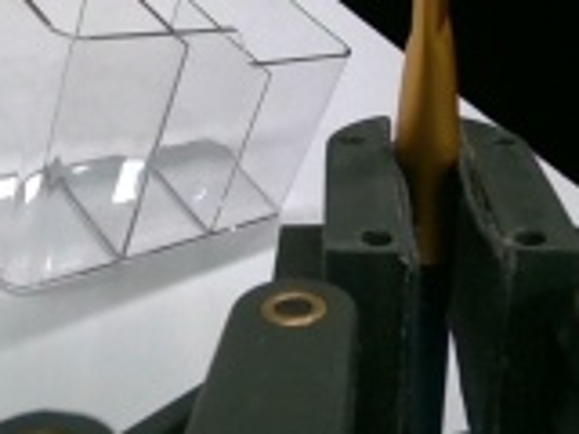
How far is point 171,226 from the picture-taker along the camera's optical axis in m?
0.302

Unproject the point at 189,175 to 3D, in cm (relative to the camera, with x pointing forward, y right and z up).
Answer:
(28.8, -3.6, 1.6)

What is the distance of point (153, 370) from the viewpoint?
266mm

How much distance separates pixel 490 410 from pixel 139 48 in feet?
0.571

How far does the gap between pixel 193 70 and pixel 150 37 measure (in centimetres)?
2.4

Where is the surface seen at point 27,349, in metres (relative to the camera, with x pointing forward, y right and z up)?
(0.257, -0.082, -0.041)

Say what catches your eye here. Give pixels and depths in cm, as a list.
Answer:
- slim pen-like stick [428, 70]: 9.0 cm

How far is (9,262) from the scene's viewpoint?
10.43 inches

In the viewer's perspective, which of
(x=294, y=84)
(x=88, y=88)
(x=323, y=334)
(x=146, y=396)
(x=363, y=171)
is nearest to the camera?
(x=323, y=334)

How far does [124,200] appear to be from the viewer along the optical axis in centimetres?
27.4

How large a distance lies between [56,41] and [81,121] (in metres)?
0.029

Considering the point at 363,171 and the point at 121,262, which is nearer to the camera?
the point at 363,171

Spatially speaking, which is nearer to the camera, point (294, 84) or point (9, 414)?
point (9, 414)

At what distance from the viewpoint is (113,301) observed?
283 mm

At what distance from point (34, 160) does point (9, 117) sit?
1.7 centimetres

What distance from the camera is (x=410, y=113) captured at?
0.093m

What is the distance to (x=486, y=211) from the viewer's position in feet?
0.282

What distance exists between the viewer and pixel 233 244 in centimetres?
32.6
